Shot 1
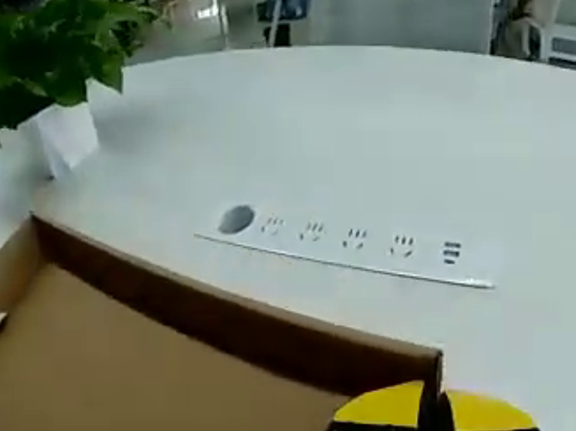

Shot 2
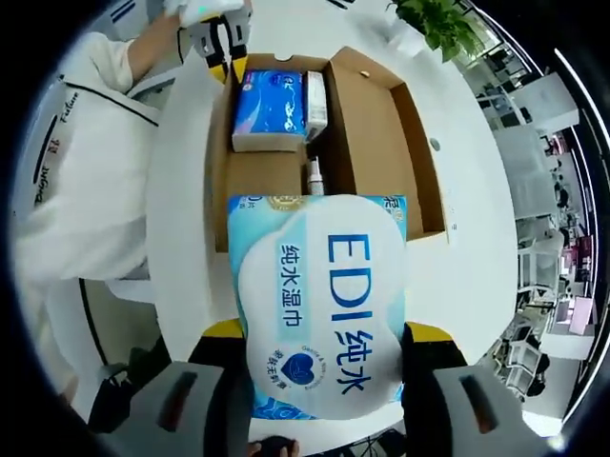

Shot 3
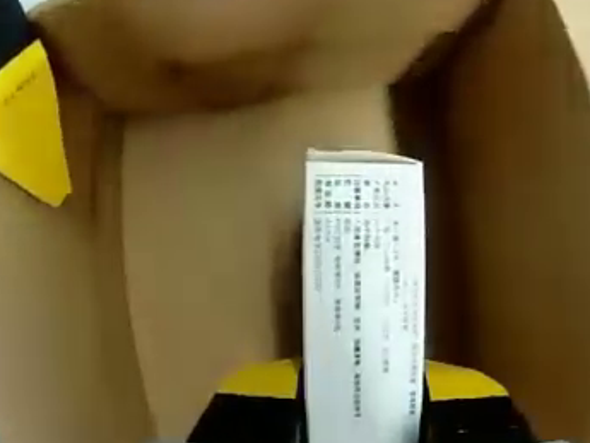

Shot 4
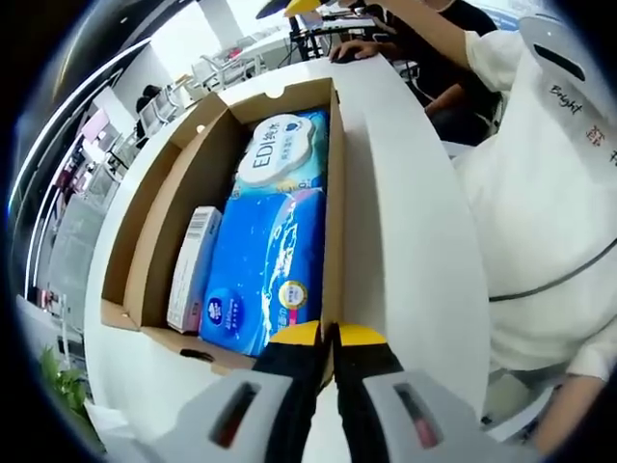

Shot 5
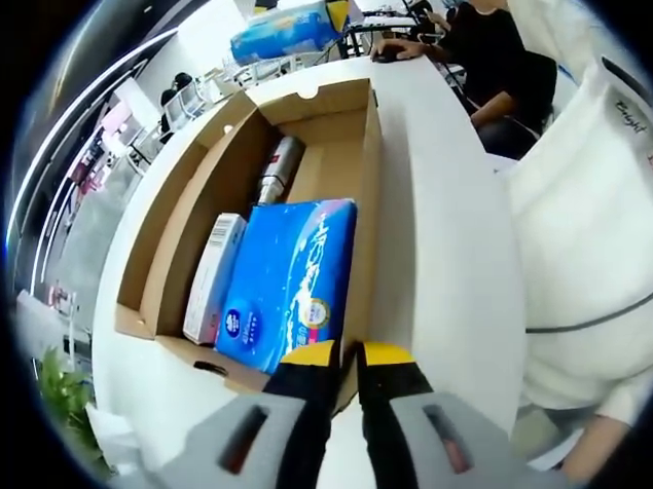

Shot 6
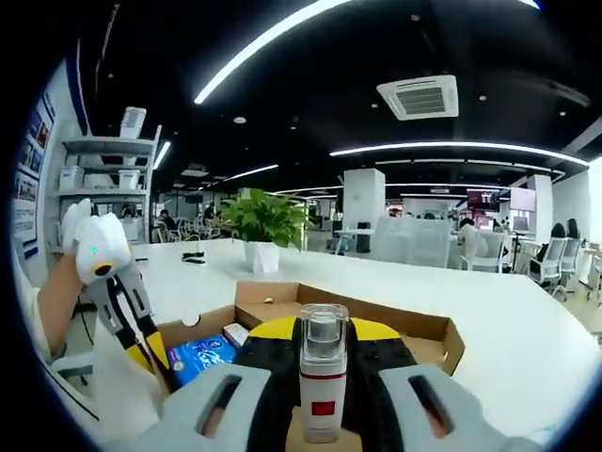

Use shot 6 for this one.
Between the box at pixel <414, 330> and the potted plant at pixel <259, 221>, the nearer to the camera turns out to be the box.
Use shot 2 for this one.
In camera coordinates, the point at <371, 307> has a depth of 0.077 m.
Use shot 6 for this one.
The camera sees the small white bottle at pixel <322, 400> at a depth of 0.090 m.
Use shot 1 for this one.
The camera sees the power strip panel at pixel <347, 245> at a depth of 0.320 m.
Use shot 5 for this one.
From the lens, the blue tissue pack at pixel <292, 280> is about 0.142 m away.
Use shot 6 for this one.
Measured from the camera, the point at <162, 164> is 3.874 m away.
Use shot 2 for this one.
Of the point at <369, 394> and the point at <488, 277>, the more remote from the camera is the point at <488, 277>.
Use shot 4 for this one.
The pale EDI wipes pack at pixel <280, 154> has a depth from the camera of 0.182 m.
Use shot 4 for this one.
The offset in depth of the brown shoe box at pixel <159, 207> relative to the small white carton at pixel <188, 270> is 0.054 m.
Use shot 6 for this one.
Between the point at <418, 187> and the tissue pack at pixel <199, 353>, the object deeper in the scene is the point at <418, 187>.
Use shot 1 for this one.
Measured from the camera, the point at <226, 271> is 0.329 m away.
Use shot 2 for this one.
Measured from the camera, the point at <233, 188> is 0.260 m away.
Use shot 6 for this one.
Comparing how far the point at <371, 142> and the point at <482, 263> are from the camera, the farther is the point at <371, 142>.
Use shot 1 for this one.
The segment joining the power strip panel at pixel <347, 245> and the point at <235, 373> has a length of 0.186 m.
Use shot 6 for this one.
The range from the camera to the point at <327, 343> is 0.096 m.
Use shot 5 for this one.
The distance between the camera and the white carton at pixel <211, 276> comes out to 0.163 m.
